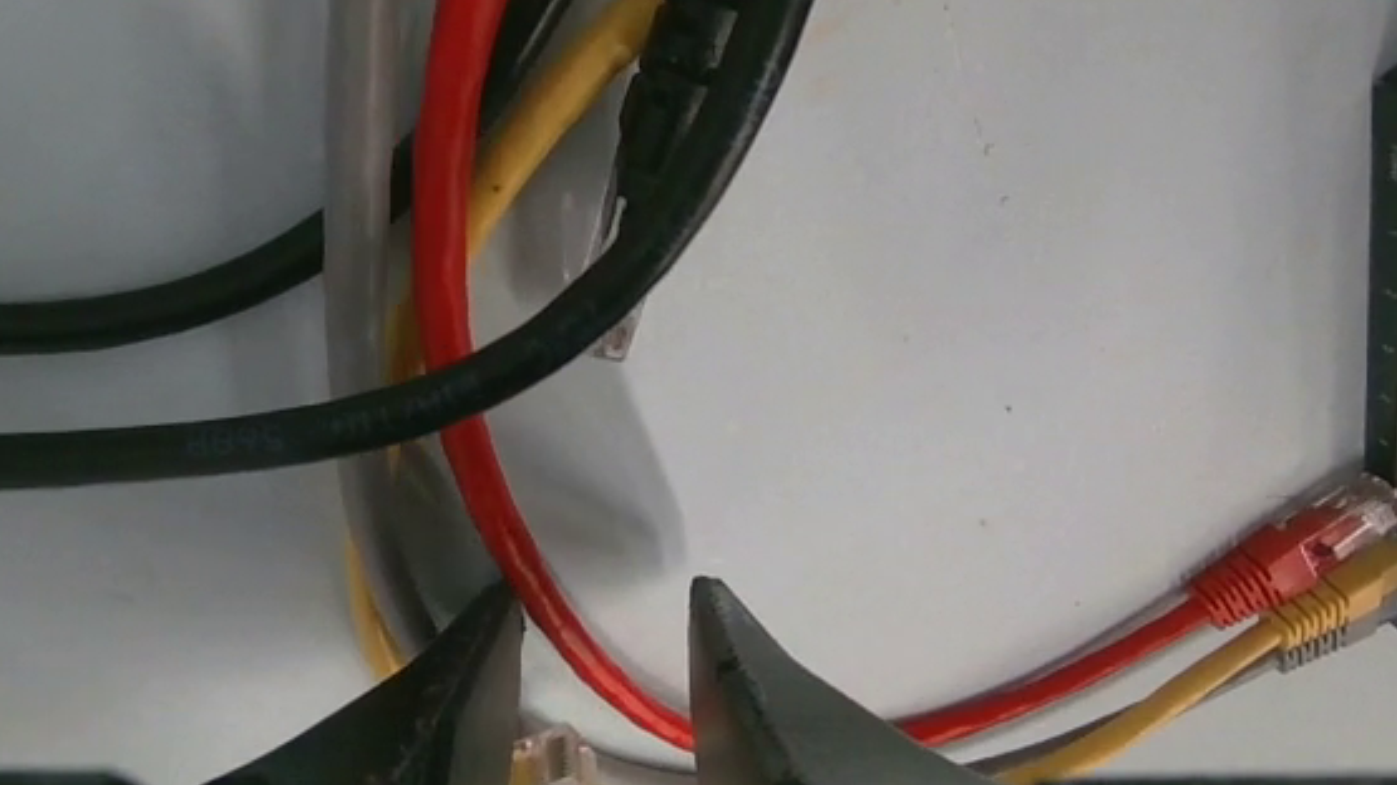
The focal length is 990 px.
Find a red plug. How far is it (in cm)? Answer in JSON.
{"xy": [1292, 552], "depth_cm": 20.0}
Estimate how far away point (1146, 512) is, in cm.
19.4
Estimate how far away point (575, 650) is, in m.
0.16
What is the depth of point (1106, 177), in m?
0.14
